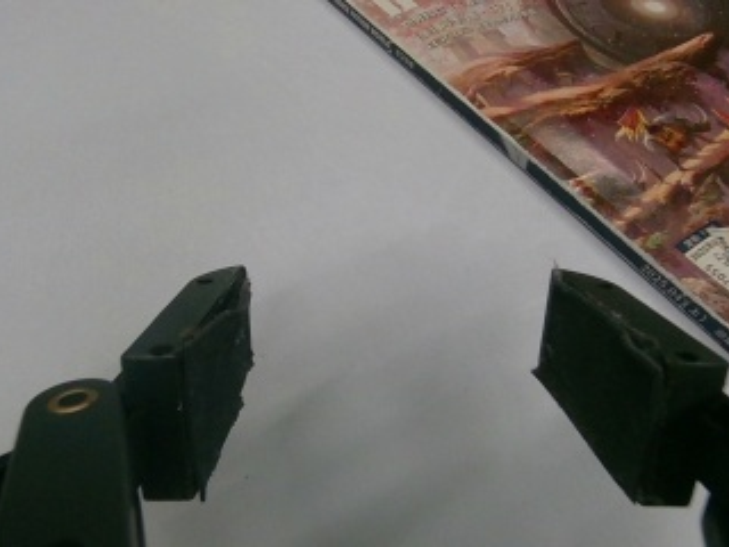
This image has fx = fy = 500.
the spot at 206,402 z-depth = 7 cm.
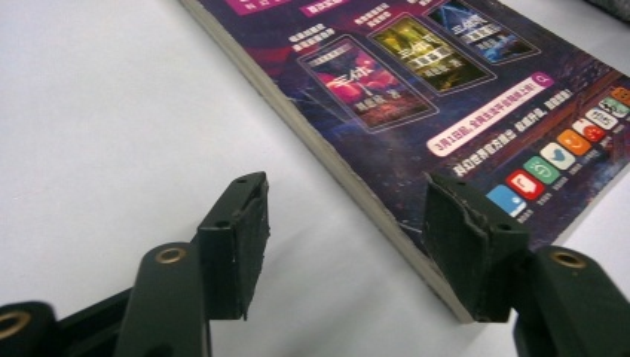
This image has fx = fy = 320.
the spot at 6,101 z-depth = 14 cm.
